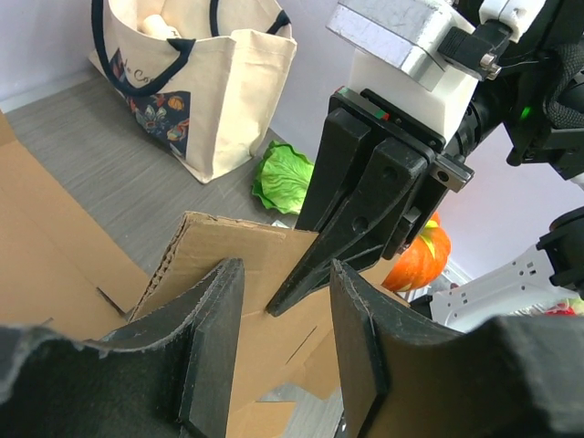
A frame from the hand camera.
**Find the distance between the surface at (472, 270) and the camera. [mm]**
866 millimeters

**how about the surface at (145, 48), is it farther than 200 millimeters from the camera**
yes

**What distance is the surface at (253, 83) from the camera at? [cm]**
59.7 centimeters

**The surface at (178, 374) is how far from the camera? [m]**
0.063 meters

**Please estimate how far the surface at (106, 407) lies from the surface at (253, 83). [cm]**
60.9 centimeters

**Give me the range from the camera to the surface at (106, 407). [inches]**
1.8 inches

